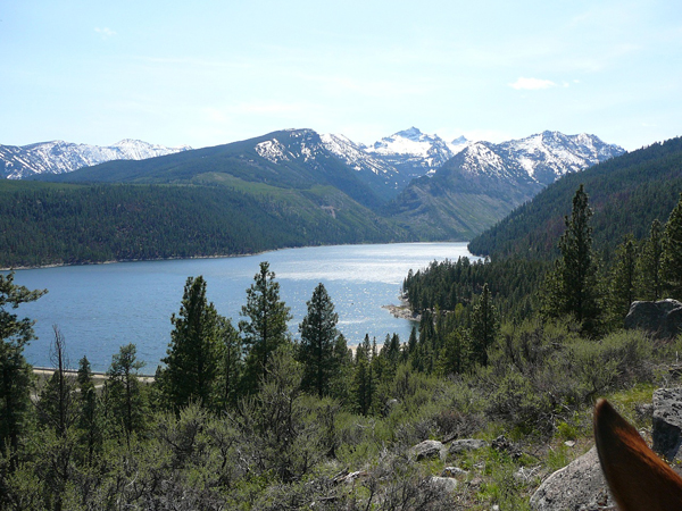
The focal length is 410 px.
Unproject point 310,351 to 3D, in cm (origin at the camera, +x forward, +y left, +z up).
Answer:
(4012, 296, -944)

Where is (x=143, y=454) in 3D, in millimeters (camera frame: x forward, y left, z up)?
(15016, 7250, -7334)

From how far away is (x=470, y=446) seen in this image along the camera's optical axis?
527 inches

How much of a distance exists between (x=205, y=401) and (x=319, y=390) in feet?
35.8

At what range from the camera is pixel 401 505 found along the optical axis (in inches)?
368

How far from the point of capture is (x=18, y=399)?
27.0 metres

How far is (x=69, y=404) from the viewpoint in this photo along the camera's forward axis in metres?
25.1

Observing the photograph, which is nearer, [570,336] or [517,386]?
[517,386]

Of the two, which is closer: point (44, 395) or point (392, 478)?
point (392, 478)

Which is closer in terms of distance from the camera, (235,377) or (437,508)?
(437,508)

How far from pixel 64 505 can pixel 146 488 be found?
437cm

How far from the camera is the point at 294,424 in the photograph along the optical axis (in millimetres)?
15305

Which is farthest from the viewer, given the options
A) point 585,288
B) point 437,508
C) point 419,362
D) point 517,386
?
point 419,362

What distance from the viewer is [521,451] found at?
1180cm

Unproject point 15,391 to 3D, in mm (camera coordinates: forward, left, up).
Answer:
(26703, 21291, -8881)

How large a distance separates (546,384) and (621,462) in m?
15.3

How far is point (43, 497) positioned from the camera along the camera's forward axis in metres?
19.5

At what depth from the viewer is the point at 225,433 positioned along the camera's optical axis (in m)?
15.1

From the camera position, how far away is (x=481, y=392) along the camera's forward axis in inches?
736

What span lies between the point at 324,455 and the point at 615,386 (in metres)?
11.0

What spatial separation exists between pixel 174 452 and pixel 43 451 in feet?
25.0

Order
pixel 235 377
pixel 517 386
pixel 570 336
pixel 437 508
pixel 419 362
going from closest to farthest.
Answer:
pixel 437 508
pixel 517 386
pixel 570 336
pixel 235 377
pixel 419 362

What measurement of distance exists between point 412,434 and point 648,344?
10626 millimetres
